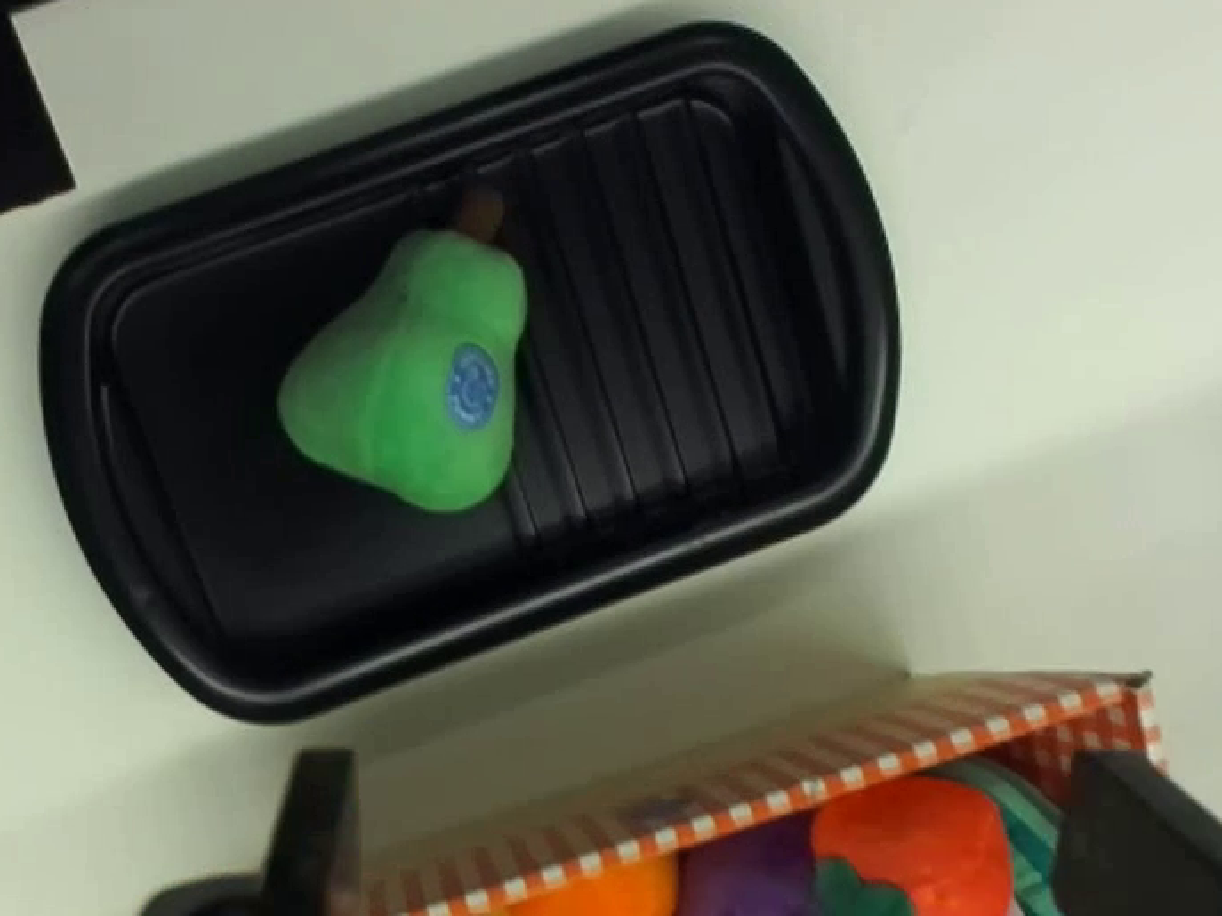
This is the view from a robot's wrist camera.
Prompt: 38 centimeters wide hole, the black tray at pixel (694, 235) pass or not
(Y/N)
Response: Y

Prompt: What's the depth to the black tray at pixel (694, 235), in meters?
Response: Approximately 0.410 meters

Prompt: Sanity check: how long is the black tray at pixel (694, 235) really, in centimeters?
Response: Approximately 25.8 centimeters

